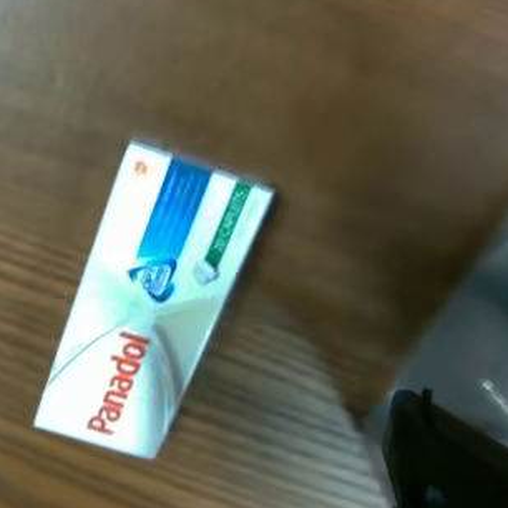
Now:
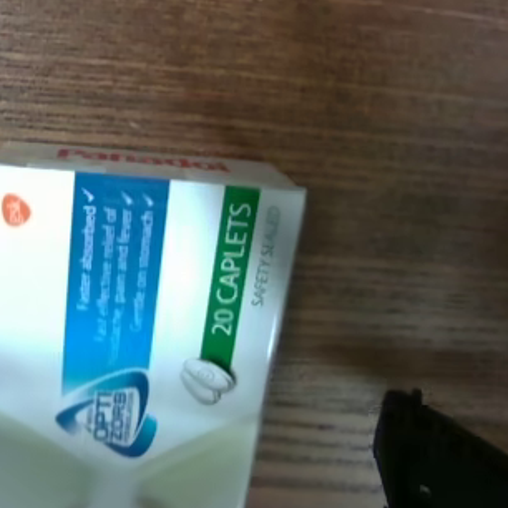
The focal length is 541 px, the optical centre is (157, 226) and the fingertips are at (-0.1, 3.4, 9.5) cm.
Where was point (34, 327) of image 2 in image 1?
[131, 225]
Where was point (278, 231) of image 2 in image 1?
[254, 209]
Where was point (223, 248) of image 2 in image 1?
[228, 210]
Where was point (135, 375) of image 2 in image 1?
[171, 260]
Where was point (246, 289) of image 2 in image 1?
[234, 232]
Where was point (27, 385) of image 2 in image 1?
[119, 252]
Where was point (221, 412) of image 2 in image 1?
[207, 290]
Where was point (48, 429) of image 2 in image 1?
[122, 276]
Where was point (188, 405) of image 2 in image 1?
[191, 282]
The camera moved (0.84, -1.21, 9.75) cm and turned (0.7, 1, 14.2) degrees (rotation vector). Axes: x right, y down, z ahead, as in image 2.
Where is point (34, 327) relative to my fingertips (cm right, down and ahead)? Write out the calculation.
Match in image 1: (131, 225)
Lens distortion: small
With the camera's turn undone = (131, 225) rotated by (-0.7, -1, -14.2) degrees = (123, 239)
Disparity in x = 123 - 34 = 89 px
Pixels from centre = 123 - 157 = -34 px
Depth = (focal length * move right - pixels from centre * move ahead) / disparity = (541 * 0.84 - (-34) * 9.75) / 89 = (454.44 - (-331.5)) / 89 = 785.94 / 89 = 8.8 cm
Right of the camera = (x - centre x) * depth / focal length = (34 - 157) * 8.8 / 541 = -2.0 cm
Down from the camera = (y - centre y) * depth / focal length = (327 - 226) * 8.8 / 541 = 1.6 cm
From the fingertips = (right, down, depth) - fingertips = (-2.0, 1.6, 8.8) - (-0.1, 3.4, 9.5) = (-1.9, -1.8, -0.7) cm
Between the fingers? no
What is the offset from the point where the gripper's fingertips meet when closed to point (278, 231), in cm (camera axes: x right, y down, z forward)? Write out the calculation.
Match in image 1: (254, 209)
Lens distortion: small
With the camera's turn undone = (254, 209) rotated by (-0.7, -1, -14.2) degrees = (238, 194)
Disparity in x = 238 - 278 = -40 px
Pixels from centre = 238 - 157 = 81 px
Depth = (focal length * move right - pixels from centre * move ahead) / disparity = (541 * 0.84 - 81 * 9.75) / (-40) = (454.44 - 789.75) / (-40) = -335.31 / (-40) = 8.4 cm
Right of the camera = (x - centre x) * depth / focal length = (278 - 157) * 8.4 / 541 = 1.9 cm
Down from the camera = (y - centre y) * depth / focal length = (231 - 226) * 8.4 / 541 = 0.1 cm
From the fingertips = (right, down, depth) - fingertips = (1.9, 0.1, 8.4) - (-0.1, 3.4, 9.5) = (2.0, -3.3, -1.1) cm
Between the fingers? no
